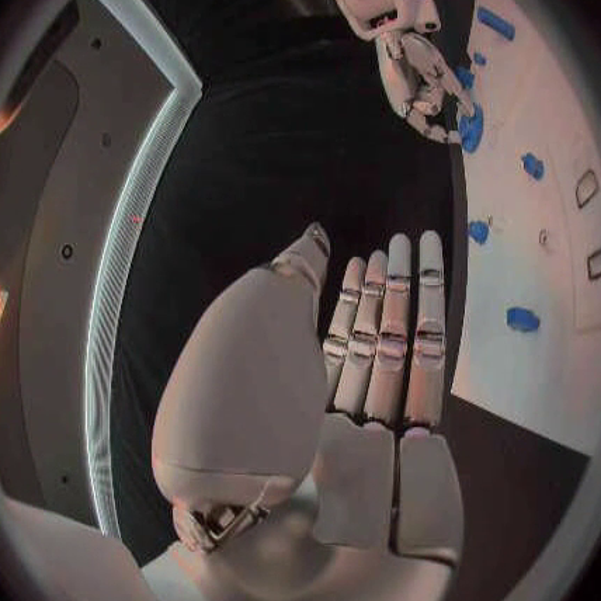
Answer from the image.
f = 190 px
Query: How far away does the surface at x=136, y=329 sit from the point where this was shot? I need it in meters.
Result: 0.734 meters
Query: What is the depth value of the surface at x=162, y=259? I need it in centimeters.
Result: 75.6 centimeters
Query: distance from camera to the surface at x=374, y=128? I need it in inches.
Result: 21.9 inches
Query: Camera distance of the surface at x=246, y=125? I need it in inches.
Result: 31.2 inches
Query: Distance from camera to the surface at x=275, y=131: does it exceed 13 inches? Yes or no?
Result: Yes
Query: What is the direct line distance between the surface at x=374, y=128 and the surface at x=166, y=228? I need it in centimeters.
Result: 101.0 centimeters
